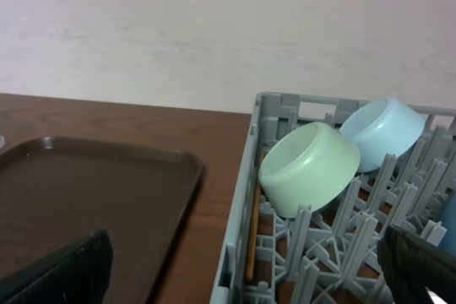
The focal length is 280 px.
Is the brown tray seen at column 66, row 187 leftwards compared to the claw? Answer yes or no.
Yes
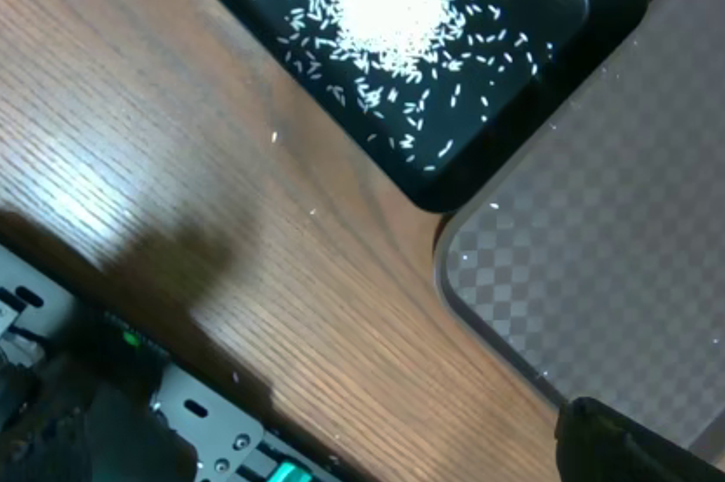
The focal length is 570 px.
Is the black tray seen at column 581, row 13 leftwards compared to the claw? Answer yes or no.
No
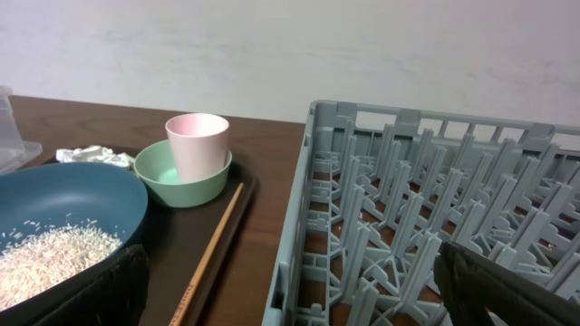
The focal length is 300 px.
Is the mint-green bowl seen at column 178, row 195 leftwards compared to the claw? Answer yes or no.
Yes
